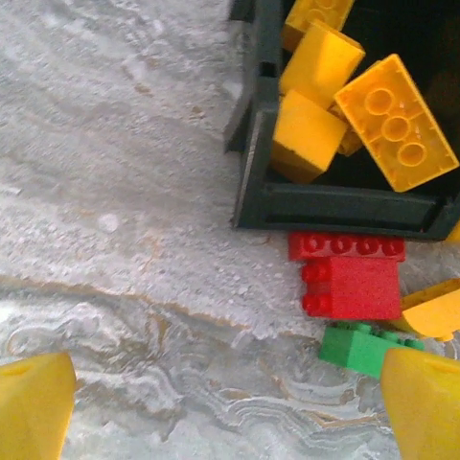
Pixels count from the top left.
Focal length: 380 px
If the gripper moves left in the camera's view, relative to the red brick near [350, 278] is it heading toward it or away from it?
Away from it
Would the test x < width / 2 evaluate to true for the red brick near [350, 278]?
No
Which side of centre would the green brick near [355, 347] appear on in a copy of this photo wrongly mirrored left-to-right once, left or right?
Left
